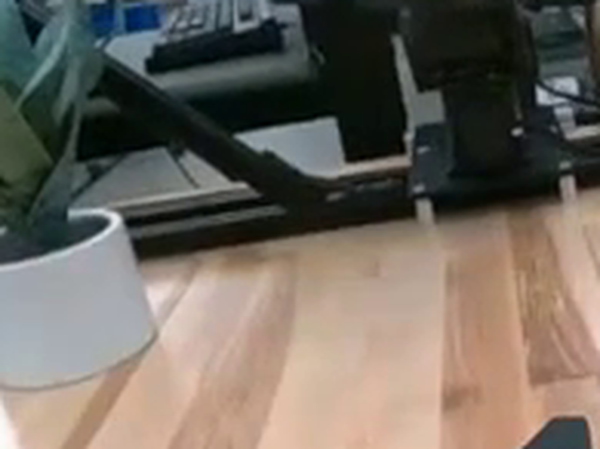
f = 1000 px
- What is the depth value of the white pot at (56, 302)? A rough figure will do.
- approx. 60 centimetres
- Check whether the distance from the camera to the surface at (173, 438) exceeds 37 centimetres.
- yes
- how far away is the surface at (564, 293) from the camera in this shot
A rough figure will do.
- approx. 56 centimetres
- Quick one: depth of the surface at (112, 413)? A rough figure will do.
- approx. 56 centimetres
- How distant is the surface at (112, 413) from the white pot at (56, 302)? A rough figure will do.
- approx. 7 centimetres
